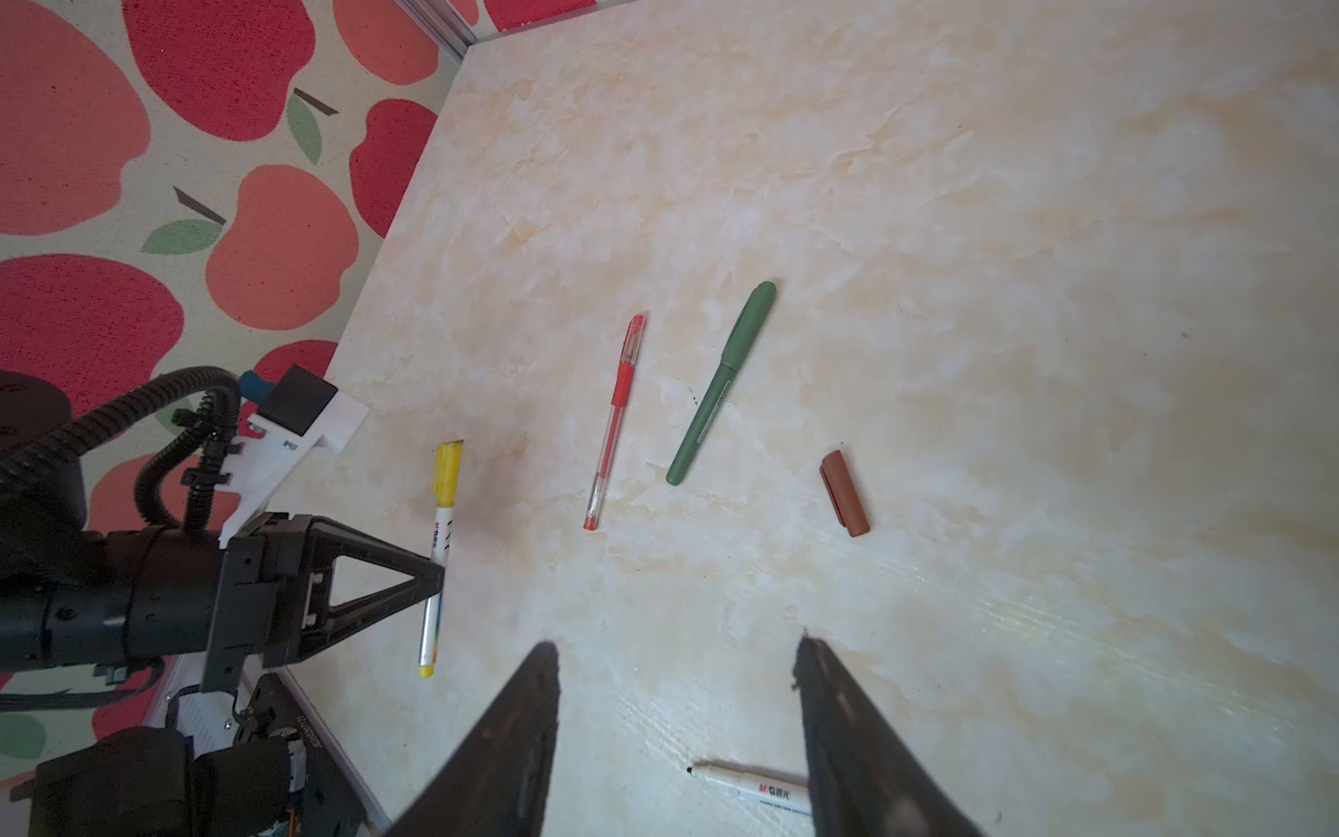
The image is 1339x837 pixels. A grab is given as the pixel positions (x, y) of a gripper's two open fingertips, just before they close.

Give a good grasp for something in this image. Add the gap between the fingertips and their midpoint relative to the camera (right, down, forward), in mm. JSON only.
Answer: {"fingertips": [[704, 376], [742, 395]], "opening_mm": 31, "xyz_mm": [33, -12, 311]}

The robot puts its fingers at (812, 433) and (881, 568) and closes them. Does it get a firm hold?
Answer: Yes

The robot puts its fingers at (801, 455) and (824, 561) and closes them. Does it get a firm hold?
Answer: No

